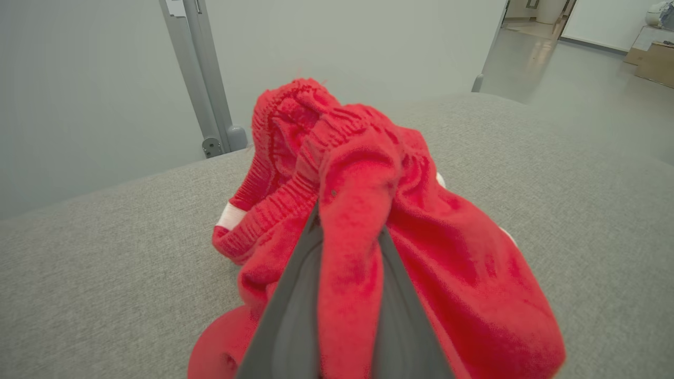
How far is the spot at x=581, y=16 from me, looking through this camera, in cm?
Around 282.2 cm.
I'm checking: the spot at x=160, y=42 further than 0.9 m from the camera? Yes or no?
No.
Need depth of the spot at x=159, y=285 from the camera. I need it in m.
Around 0.156 m.
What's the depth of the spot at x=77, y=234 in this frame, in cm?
Around 18.9 cm.
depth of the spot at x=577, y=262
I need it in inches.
Around 7.2 in.
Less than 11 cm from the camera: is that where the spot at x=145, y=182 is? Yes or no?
No.
